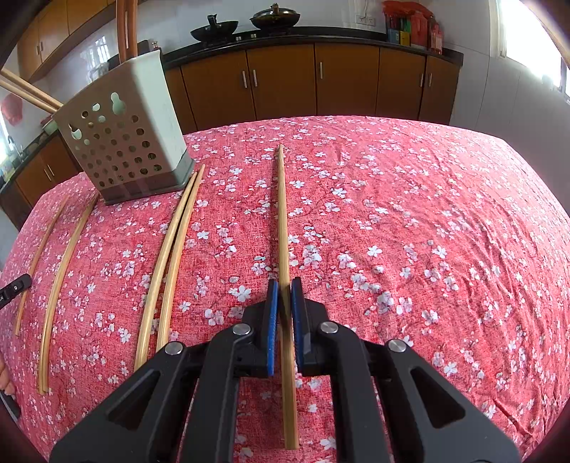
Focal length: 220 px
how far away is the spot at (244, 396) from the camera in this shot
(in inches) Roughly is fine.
3
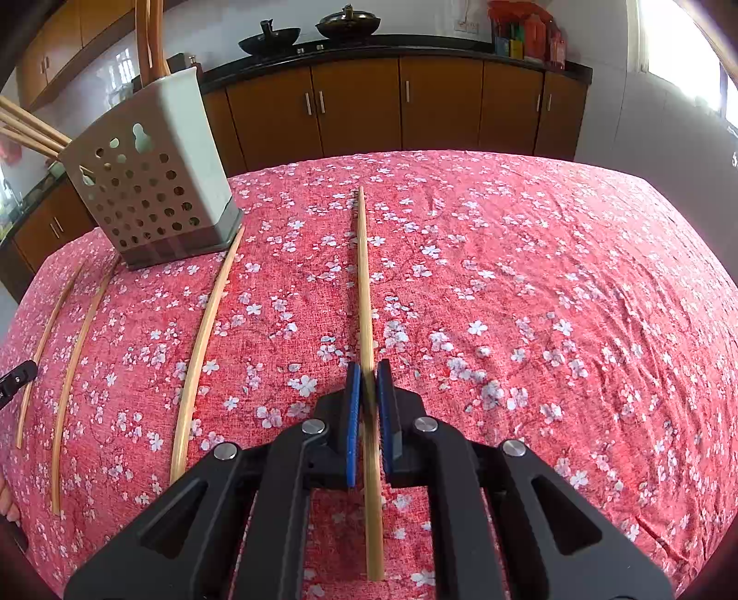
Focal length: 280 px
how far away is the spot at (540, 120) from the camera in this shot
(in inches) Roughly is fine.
43
